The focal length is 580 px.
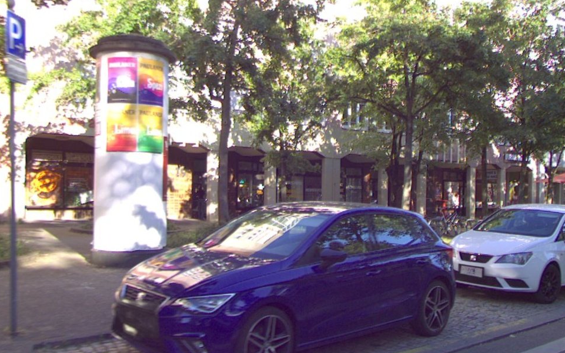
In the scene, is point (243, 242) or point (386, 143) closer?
point (243, 242)

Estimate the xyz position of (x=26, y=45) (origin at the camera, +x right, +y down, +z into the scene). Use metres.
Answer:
(-2.63, -1.29, 5.95)

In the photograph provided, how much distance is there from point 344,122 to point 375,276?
2587 centimetres

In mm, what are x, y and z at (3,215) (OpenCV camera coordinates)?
(-10291, 1396, 21156)

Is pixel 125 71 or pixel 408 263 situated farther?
pixel 125 71

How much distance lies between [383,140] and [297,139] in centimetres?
514

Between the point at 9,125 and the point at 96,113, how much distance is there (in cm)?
1237

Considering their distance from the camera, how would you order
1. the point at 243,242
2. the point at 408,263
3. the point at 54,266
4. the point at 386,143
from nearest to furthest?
the point at 243,242 < the point at 408,263 < the point at 54,266 < the point at 386,143

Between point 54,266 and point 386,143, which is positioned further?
point 386,143

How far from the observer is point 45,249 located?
13024mm

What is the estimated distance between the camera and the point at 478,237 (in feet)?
30.4

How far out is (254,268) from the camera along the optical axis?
4912mm

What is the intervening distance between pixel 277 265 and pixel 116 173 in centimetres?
646

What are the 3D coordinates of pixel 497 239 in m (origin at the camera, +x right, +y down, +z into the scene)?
(3.28, 0.94, 9.02)

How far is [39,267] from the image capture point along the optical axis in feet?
33.5

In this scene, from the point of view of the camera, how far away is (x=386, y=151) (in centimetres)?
2665

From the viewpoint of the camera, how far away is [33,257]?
1110 centimetres

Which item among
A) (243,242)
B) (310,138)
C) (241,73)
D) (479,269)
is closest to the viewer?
(243,242)

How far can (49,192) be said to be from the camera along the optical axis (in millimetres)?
25315

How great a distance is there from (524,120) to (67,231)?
16612 mm

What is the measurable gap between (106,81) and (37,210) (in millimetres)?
15880

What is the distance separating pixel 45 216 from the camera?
2474cm

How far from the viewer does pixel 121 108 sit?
35.0ft
